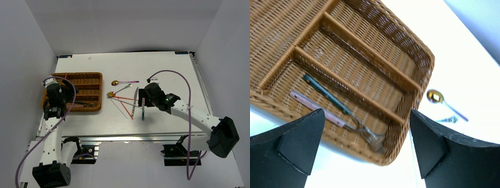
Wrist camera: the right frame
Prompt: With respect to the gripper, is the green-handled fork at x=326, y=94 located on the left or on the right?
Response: Relative to the gripper, the green-handled fork at x=326, y=94 is on the left.

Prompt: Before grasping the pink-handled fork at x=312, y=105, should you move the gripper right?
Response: No.

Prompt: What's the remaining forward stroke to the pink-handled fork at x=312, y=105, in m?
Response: Along the gripper's pointing direction, the pink-handled fork at x=312, y=105 lies ahead of the fingertips by 0.087 meters.

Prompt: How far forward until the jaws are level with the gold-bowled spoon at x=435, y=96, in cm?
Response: Along the gripper's pointing direction, the gold-bowled spoon at x=435, y=96 lies ahead of the fingertips by 20.0 centimeters.

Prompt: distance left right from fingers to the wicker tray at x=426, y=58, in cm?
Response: I need to move sideways to line up with the wicker tray at x=426, y=58, and the move is 14.0 centimeters right.

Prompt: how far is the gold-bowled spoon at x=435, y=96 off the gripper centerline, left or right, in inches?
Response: The TCP must translate sideways to align with the gold-bowled spoon at x=435, y=96, by 7.4 inches right.

